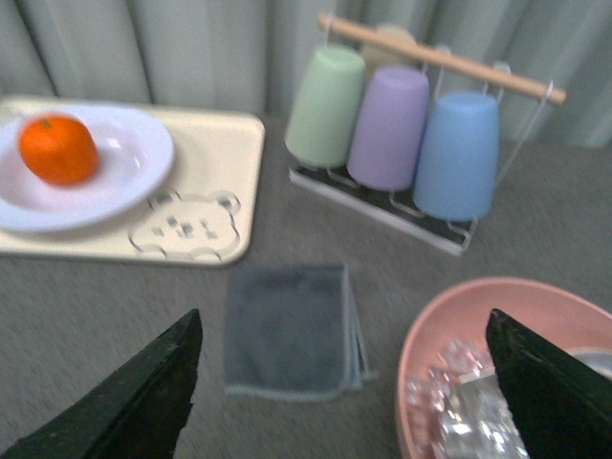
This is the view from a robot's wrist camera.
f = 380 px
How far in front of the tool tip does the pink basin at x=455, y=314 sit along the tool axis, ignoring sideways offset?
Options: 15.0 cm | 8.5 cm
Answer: 15.0 cm
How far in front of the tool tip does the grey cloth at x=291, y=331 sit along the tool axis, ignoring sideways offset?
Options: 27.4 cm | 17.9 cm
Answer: 17.9 cm
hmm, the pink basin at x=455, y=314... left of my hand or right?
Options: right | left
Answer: right
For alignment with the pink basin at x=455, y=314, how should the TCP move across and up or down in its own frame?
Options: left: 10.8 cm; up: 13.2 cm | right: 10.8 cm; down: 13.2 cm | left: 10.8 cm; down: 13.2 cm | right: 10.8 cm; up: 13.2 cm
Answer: right: 10.8 cm; down: 13.2 cm
